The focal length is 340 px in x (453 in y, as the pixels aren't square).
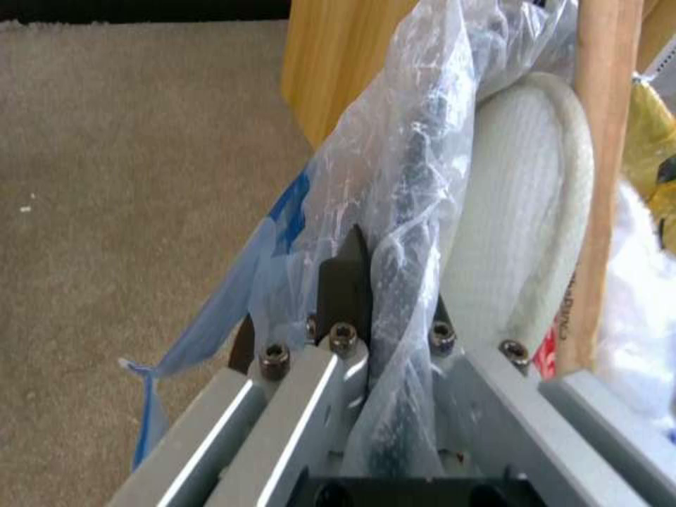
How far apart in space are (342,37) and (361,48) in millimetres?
54

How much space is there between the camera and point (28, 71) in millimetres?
599

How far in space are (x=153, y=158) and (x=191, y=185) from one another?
0.252 feet

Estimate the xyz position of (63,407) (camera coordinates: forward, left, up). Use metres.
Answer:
(0.382, 0.308, -0.128)

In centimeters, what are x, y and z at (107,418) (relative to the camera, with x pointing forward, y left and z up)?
(38.9, 26.3, -14.0)

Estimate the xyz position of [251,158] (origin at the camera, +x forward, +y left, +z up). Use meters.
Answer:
(0.663, 0.163, 0.142)

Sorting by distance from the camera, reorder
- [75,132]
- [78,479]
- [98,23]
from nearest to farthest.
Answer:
[78,479] < [75,132] < [98,23]

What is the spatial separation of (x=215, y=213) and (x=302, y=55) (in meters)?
0.322

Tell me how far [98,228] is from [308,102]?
16.80 inches

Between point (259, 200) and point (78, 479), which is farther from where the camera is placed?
point (259, 200)

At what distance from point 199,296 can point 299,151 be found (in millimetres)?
324

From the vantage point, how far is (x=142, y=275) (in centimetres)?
48.5

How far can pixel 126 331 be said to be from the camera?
442 mm

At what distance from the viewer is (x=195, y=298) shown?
0.492 metres

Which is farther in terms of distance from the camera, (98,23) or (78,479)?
(98,23)

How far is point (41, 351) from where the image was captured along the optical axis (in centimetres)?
40.2

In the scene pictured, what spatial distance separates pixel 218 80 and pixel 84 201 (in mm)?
350

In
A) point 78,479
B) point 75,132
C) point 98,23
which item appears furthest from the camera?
point 98,23

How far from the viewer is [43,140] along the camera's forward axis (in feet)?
1.775

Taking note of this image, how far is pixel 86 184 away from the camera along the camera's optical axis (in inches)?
20.71

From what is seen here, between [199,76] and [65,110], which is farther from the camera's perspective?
[199,76]

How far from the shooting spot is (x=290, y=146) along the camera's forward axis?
713 mm

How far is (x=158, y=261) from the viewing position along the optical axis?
1.646ft
